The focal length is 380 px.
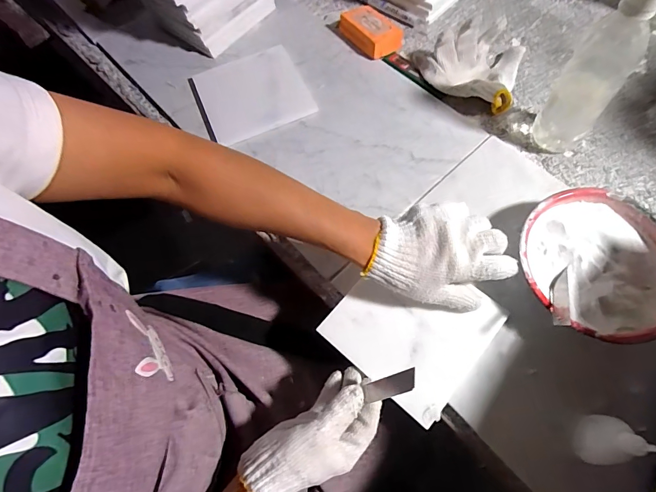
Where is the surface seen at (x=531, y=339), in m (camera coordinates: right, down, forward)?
(0.223, 0.102, 0.395)

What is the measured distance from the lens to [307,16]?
2.158 ft

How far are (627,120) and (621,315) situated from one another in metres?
0.318

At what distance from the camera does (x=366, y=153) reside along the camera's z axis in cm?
52.5

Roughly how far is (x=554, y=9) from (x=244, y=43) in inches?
20.73

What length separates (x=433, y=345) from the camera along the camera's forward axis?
39.7 cm

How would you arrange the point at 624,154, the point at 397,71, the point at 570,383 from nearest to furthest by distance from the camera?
the point at 570,383, the point at 624,154, the point at 397,71

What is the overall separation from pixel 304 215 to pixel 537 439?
31.9 cm

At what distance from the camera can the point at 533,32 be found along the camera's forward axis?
591mm

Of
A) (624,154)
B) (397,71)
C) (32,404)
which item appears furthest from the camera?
(397,71)

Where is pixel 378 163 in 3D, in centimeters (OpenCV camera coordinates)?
(7.1, -11.4, 51.7)

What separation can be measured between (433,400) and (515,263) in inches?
6.43

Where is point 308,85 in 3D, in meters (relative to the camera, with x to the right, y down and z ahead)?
(-0.028, -0.247, 0.580)

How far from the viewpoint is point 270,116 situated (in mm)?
557

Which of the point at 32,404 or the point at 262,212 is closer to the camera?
the point at 32,404

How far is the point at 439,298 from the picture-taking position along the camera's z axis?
378 mm

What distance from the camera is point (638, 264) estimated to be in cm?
38.7

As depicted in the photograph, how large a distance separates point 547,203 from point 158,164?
1.291 ft

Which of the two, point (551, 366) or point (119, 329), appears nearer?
point (119, 329)

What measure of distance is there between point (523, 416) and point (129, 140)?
0.435 m

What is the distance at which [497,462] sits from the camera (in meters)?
0.366

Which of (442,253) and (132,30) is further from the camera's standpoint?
(132,30)

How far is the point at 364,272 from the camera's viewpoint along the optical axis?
14.39 inches
